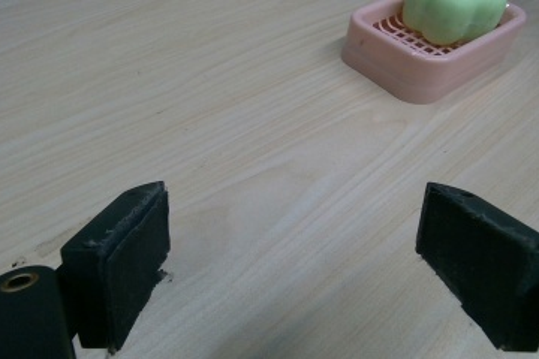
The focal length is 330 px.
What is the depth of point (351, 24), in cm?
23.8
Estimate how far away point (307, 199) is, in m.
0.177
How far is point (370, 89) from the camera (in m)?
0.236
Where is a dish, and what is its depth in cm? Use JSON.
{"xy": [427, 68], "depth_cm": 20.8}
